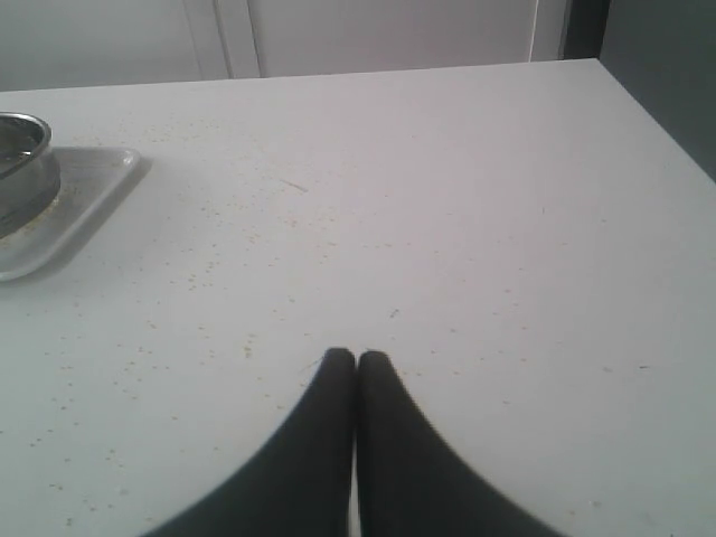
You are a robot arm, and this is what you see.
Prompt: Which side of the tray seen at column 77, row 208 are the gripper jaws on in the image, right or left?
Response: right

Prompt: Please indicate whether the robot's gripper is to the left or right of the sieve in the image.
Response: right

